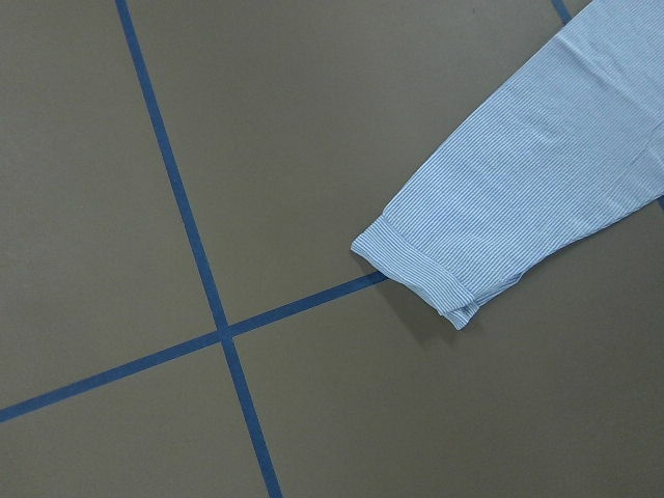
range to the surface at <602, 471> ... 377 mm.
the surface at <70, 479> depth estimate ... 380 mm.
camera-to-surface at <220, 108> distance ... 443 mm.
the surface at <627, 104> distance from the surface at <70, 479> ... 575 mm.
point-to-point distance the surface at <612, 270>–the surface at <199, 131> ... 381 mm.
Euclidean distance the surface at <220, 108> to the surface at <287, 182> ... 95 mm.
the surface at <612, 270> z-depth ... 410 mm.
